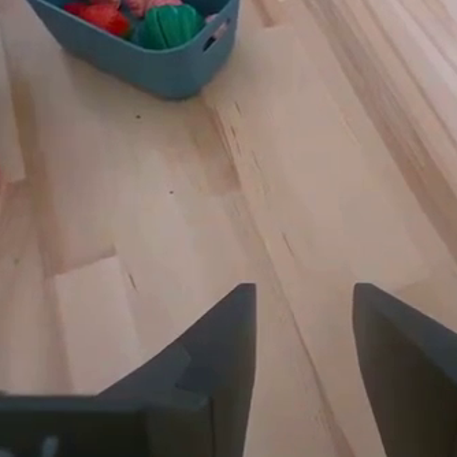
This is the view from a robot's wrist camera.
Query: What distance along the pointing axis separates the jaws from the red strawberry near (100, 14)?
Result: roughly 27.4 centimeters
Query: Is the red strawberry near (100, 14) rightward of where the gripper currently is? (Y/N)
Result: N
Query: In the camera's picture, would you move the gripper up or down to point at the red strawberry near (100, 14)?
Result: up
